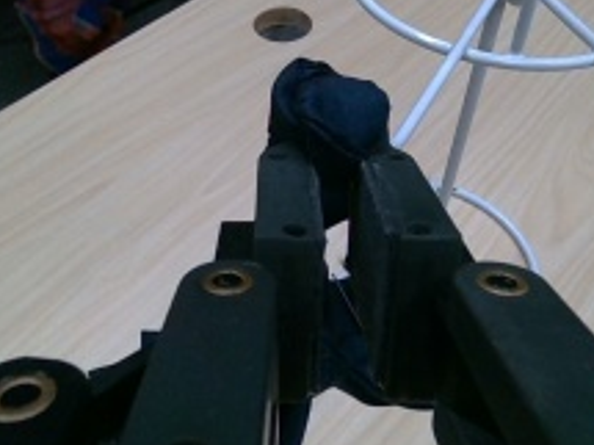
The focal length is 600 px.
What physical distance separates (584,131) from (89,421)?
436 mm

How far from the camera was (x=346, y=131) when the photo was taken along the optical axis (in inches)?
4.44

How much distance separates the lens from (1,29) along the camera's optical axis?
1.520 meters

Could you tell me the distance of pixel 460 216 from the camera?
15.02 inches

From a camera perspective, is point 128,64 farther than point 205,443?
Yes

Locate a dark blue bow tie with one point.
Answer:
(330, 114)

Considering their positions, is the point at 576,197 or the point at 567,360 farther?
the point at 576,197

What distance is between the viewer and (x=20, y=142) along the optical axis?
41.7 centimetres

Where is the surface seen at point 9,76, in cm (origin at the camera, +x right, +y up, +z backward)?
(-69.3, 35.3, -141.7)

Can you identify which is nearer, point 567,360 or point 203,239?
point 567,360

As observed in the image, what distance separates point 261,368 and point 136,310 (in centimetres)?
29.5

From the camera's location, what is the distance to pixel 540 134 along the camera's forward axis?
42.5 cm

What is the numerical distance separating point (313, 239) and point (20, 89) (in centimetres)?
149.2

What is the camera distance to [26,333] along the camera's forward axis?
1.091 ft

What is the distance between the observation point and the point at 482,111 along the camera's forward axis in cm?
43.8

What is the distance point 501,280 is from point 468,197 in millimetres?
321

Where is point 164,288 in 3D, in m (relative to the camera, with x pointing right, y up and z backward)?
(-0.077, -0.038, -0.349)

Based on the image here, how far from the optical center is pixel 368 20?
0.505m
